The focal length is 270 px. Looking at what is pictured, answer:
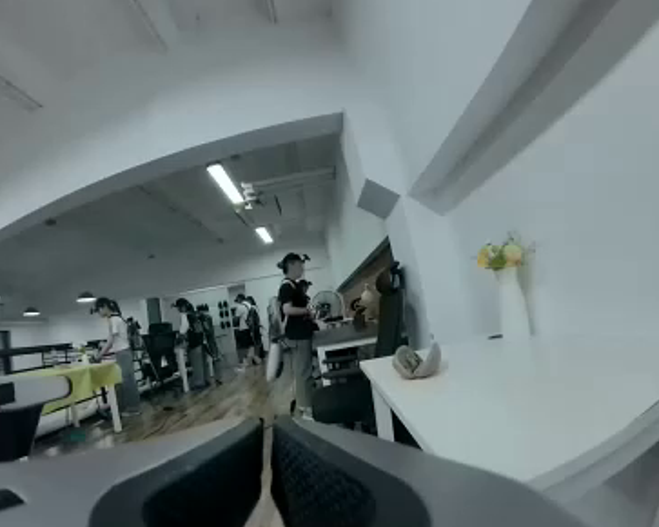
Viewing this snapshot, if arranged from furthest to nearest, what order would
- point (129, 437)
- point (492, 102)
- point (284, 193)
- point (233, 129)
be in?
point (284, 193) → point (129, 437) → point (233, 129) → point (492, 102)

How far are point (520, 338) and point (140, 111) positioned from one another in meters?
2.570

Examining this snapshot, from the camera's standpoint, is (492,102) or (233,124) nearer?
(492,102)

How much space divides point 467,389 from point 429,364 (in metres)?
0.135

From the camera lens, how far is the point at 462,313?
1.355 m

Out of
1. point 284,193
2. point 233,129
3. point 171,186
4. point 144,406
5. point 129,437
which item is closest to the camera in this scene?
point 233,129

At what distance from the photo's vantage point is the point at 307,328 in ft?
8.197

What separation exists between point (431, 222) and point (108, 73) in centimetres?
288.5

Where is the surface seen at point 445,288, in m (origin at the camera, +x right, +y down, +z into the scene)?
(0.592, 0.119, 1.378)

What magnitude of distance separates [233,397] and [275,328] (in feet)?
4.834

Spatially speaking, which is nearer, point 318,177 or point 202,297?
point 318,177

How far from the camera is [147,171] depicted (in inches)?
65.19

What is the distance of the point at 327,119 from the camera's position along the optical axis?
1.699 metres

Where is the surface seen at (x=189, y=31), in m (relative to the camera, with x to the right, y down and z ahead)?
(-1.088, -2.033, 1.757)

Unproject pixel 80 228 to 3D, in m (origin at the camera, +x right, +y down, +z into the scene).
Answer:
(-4.109, -0.669, 3.403)

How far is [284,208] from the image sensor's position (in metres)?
4.771

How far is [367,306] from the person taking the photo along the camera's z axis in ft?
9.646

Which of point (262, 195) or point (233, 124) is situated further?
point (262, 195)

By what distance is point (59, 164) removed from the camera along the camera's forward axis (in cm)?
153.1

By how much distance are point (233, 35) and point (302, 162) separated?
2.130m

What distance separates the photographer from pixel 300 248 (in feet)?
16.846

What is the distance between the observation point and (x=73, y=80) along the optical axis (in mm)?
1666

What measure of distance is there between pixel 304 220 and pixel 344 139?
11.309 ft
